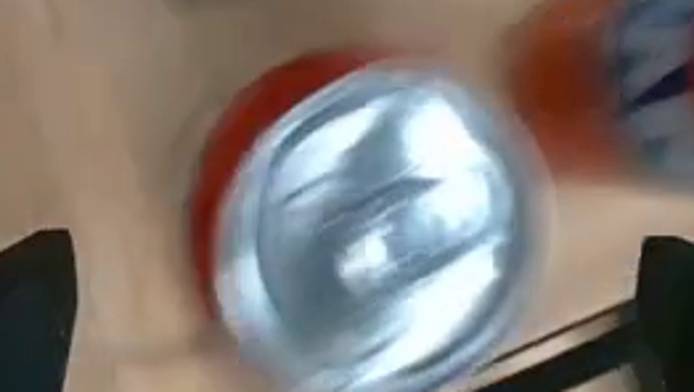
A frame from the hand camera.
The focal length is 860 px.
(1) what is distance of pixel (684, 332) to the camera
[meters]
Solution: The camera is 0.100 meters from pixel (684, 332).
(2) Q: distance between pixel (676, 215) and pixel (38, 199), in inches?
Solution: 10.4 inches or so.
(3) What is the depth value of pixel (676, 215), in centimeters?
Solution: I'd estimate 29.4 centimeters.
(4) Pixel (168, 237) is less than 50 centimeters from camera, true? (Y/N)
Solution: Y
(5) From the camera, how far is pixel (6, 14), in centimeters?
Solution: Roughly 37.2 centimeters from the viewpoint.
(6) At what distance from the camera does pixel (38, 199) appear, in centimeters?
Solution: Roughly 38.2 centimeters from the viewpoint.
